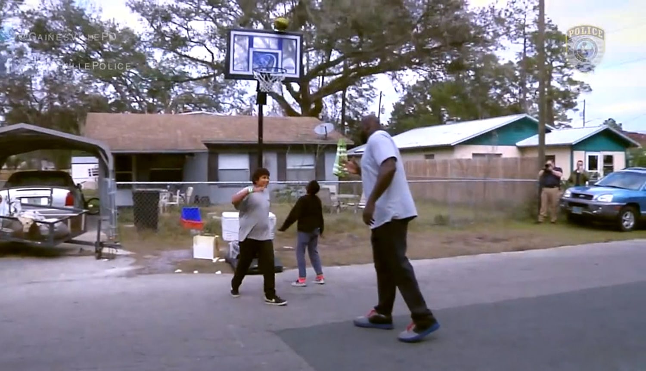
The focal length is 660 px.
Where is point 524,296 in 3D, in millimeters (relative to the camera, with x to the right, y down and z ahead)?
(2583, 1423, 8523)

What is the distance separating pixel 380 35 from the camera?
2617cm

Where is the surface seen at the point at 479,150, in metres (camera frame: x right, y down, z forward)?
(7.08, -1.58, 29.97)

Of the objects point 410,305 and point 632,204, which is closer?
point 410,305

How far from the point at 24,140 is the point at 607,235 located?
13131mm

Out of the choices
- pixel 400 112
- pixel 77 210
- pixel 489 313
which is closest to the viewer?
pixel 489 313

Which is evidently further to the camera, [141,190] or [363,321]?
[141,190]

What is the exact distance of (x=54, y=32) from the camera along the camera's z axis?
29.6m

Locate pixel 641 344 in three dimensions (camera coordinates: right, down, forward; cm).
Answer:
(300, 149, 625)

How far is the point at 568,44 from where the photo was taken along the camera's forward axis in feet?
99.6

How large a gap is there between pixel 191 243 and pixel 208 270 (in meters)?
2.81

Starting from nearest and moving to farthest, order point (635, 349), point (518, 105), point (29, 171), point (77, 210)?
point (635, 349) < point (77, 210) < point (29, 171) < point (518, 105)

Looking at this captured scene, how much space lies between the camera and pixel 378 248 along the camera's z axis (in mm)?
6363

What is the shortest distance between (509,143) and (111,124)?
1795cm

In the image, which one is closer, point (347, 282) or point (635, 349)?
point (635, 349)

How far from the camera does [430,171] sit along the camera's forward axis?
88.0 ft

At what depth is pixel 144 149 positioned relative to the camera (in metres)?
21.2

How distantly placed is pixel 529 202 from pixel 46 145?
1228cm

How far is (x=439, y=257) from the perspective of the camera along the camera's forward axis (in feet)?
39.8

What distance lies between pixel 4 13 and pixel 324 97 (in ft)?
50.1

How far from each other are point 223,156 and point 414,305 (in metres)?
17.6

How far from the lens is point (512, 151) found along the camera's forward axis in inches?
1224

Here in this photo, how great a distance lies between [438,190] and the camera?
1817 centimetres
